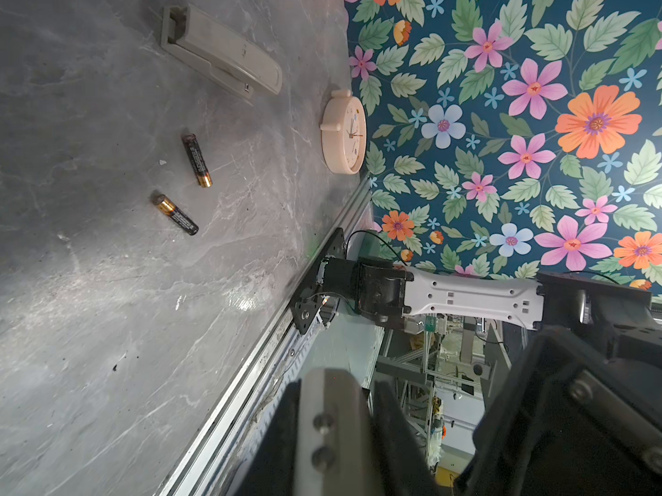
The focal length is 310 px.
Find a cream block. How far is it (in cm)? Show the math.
Location: (220, 48)
Endpoints: (205, 76), (234, 30)
Span in pixels = sqrt((234 - 205)**2 + (76 - 30)**2) = 54 px
Real span ~ 4.5 cm
Distance = focal length * real span / span in pixels = 310 * 4.5 / 54 = 25.8 cm
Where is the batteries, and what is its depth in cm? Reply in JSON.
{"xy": [197, 160], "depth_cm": 26.6}
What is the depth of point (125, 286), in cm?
22.4
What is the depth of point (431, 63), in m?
0.594
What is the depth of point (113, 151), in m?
0.207
